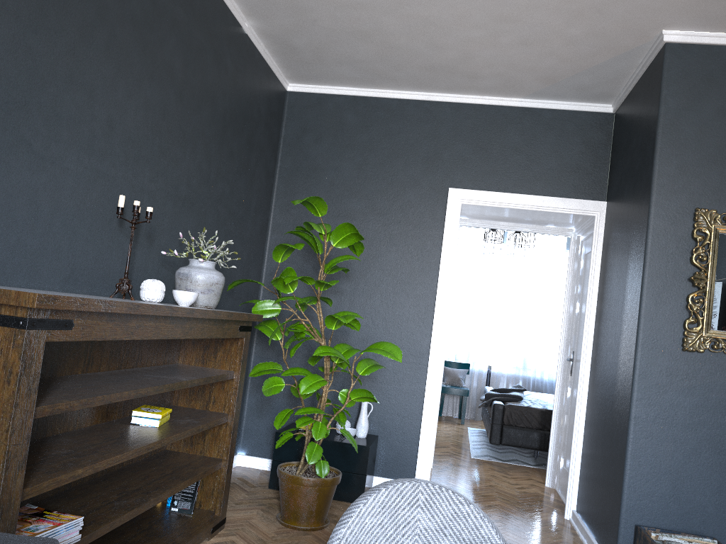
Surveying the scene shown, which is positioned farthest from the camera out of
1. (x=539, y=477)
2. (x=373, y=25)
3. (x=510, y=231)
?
(x=510, y=231)

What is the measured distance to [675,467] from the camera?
331cm

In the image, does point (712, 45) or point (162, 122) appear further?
point (712, 45)

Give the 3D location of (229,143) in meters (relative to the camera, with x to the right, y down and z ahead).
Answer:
(-0.84, -0.87, 3.96)

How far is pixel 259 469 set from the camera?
15.5ft

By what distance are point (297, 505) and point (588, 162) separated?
3133 millimetres

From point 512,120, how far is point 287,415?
8.91 feet

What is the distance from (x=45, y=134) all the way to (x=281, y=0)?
1.90m

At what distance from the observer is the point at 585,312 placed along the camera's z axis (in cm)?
452

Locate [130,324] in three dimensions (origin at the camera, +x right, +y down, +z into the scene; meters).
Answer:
(-0.81, 0.15, 2.19)

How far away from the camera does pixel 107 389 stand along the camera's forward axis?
2.27 m

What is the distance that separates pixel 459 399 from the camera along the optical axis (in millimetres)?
9074

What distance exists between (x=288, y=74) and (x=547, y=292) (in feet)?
18.1

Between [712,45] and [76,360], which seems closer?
[76,360]

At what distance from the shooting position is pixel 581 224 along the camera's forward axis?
5.17 metres

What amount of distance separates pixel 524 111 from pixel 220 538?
357 centimetres

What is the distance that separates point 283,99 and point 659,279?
306 cm

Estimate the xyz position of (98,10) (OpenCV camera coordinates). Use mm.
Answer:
(-1051, -1079, 2494)

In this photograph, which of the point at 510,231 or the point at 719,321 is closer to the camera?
the point at 719,321

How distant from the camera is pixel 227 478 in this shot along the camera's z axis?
3.36 meters

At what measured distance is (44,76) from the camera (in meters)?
2.23

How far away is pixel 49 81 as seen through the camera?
226 centimetres

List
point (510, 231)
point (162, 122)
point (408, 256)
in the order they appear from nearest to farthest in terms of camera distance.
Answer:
point (162, 122) → point (408, 256) → point (510, 231)
